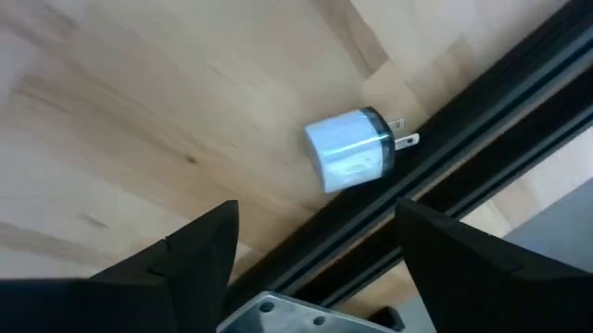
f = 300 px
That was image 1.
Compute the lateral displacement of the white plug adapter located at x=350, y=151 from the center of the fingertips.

right: 0.7 in

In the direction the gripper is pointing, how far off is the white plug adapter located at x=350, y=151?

2.0 in

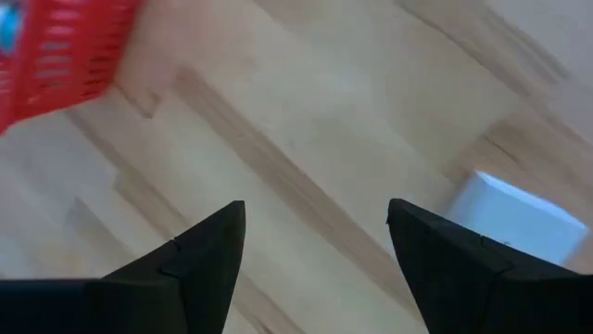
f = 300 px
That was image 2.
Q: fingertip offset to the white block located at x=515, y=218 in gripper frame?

right: 3.4 in; down: 0.5 in; forward: 0.8 in

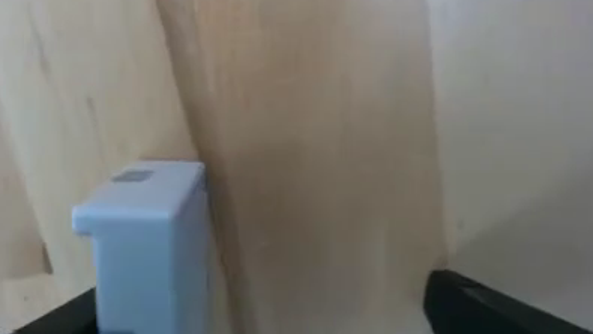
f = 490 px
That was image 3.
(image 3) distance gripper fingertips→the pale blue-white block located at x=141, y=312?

1.9 in

